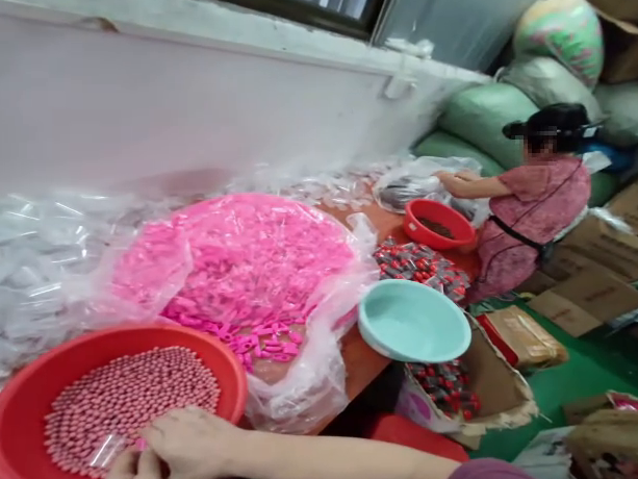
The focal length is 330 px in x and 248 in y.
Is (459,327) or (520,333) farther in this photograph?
(520,333)

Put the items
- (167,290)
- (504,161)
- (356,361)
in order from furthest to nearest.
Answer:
(504,161) → (356,361) → (167,290)

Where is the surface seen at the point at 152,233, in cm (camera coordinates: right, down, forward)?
(-38.5, -1.2, 81.0)

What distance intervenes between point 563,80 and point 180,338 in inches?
82.55

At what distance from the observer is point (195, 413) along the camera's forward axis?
38.6cm

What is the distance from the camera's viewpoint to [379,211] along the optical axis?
1.412m

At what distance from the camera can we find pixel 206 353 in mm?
616

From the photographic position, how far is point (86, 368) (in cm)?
57.4

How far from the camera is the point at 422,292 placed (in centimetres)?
90.1

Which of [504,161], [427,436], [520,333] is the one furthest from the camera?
[504,161]

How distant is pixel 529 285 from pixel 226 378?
242.6 centimetres

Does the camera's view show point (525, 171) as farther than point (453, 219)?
No

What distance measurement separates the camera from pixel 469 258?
1.289 m

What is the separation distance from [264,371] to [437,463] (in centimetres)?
48.0

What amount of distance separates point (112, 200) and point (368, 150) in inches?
44.78

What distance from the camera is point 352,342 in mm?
783

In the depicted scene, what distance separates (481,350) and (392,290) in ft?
1.754

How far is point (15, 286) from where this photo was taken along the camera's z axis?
63.9cm

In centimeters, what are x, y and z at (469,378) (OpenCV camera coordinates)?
(57.3, 69.6, 112.1)

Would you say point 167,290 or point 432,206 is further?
point 432,206

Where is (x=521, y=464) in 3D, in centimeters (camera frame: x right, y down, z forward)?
(90.2, 131.5, 121.1)

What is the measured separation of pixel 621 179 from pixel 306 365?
9.710 ft

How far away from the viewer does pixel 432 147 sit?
1954 millimetres
